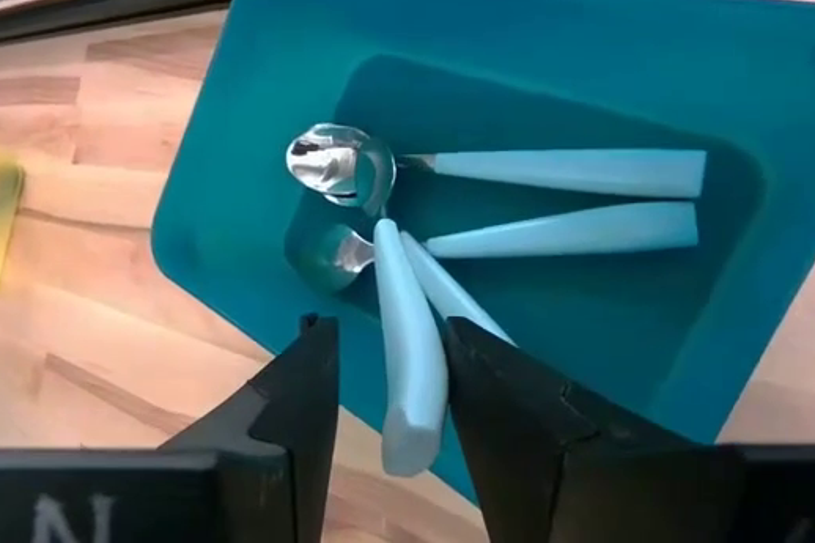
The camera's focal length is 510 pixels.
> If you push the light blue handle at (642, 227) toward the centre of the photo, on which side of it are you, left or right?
right
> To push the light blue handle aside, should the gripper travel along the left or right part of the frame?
right
